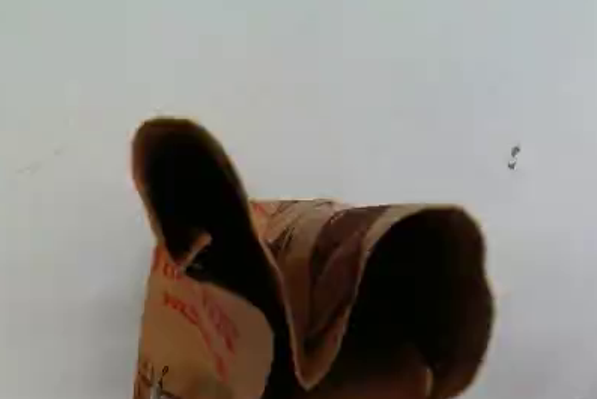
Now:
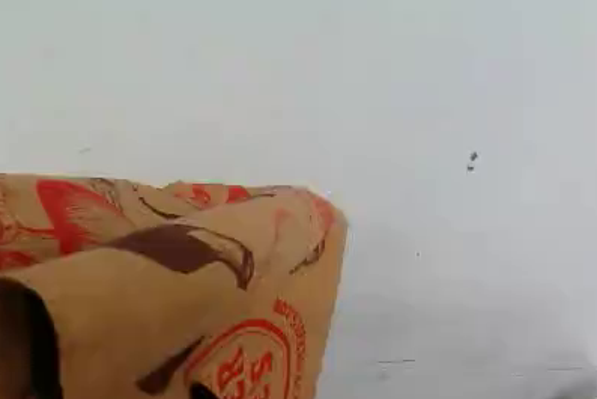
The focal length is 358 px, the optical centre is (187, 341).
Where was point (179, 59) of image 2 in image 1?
[141, 47]
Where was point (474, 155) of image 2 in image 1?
[515, 150]
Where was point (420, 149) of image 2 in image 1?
[449, 145]
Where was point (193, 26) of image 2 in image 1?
[155, 3]
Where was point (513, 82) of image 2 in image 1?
[562, 57]
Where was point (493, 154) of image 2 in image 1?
[540, 147]
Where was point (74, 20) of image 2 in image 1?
[5, 6]
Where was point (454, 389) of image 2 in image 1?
out of view
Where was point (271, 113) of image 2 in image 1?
[260, 109]
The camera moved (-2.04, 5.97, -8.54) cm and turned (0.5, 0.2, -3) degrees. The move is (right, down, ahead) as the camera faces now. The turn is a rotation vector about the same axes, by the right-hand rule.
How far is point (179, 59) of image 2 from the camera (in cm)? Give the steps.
In image 1: (141, 47)
Lens distortion: too large to triangulate
Estimated depth ≈ 41.0 cm
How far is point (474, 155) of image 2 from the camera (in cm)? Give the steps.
In image 1: (515, 150)
Lens distortion: too large to triangulate
Estimated depth ≈ 41.9 cm
